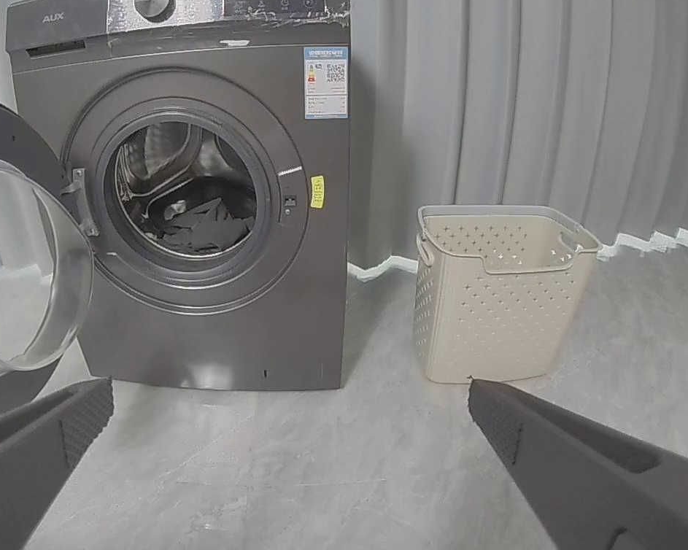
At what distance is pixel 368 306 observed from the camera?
116.1 centimetres

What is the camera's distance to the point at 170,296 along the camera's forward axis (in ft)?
2.260

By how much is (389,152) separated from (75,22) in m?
0.925

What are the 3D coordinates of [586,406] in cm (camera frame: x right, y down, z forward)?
(56.3, 32.1, 81.7)

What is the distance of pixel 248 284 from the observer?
0.689 meters

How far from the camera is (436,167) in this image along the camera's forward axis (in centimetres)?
119.5

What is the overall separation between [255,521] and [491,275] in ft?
2.016

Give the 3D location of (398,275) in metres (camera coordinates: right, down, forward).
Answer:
(0.187, 0.004, 1.319)

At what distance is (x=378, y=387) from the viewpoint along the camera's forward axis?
0.887 m

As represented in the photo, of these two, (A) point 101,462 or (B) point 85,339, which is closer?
(A) point 101,462

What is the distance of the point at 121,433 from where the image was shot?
0.702 m

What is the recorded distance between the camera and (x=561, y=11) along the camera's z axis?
0.951m

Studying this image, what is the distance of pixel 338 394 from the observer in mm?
868

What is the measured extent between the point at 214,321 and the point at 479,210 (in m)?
0.683

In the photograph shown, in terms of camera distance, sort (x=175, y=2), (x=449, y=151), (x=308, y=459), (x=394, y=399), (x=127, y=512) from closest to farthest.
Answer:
(x=175, y=2), (x=127, y=512), (x=308, y=459), (x=394, y=399), (x=449, y=151)

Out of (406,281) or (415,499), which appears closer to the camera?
(415,499)

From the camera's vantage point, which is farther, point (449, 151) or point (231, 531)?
point (449, 151)

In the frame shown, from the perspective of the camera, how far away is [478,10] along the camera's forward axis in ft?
3.116

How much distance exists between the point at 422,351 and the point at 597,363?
49.3 centimetres

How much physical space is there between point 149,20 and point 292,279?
0.497 m

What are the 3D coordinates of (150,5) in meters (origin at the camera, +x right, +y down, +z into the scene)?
(-0.272, -0.382, 0.406)

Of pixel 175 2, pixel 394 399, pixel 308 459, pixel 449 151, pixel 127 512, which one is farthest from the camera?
pixel 449 151

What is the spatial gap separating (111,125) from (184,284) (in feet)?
1.048
